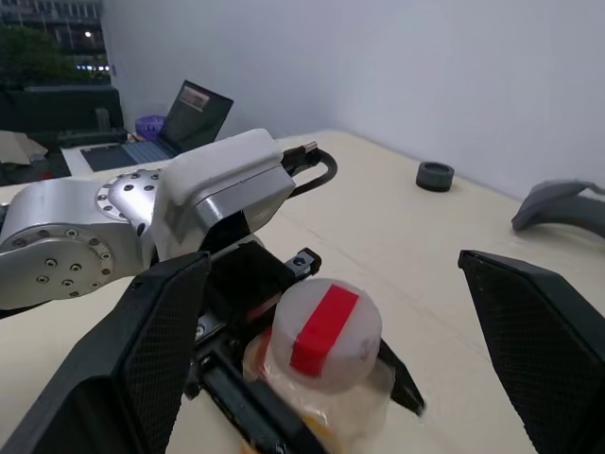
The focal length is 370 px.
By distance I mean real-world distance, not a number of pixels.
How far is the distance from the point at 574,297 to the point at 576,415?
0.021 metres

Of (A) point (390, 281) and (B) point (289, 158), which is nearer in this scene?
(B) point (289, 158)

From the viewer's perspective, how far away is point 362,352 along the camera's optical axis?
12.3 centimetres

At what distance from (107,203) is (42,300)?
0.213ft

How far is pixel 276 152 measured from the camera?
130mm

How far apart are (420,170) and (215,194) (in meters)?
0.575

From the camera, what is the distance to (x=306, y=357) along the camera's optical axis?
0.124m

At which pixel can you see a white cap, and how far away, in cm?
[321,333], 12.6 cm

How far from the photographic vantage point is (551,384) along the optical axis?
67 millimetres

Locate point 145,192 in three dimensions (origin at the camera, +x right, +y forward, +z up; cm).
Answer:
(-9.1, 21.8, 2.0)

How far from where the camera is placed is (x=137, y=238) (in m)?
0.207

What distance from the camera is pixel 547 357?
68 mm

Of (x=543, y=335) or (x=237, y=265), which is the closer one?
(x=543, y=335)

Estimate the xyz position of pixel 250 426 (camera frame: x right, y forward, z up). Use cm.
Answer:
(-1.7, 12.2, -6.6)

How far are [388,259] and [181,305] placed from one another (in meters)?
0.395

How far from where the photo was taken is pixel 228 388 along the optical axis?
132mm

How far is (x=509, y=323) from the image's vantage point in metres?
0.081

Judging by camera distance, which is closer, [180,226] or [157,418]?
[157,418]
